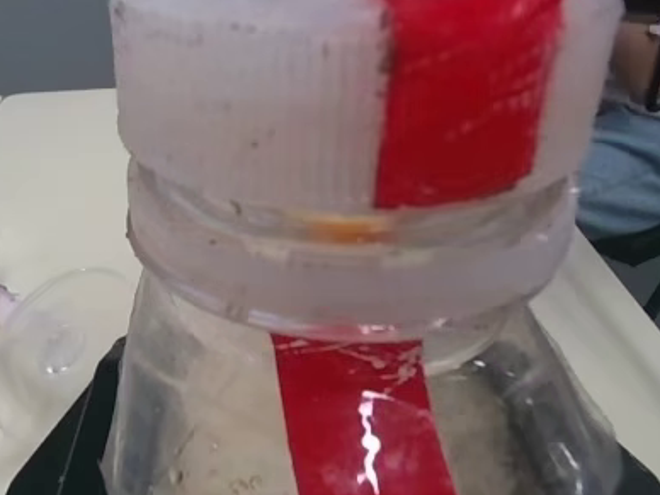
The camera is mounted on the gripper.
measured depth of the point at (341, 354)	62mm
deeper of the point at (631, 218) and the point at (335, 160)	the point at (631, 218)
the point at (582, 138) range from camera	69mm
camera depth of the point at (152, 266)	65mm
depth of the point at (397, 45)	59mm
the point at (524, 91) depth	63mm
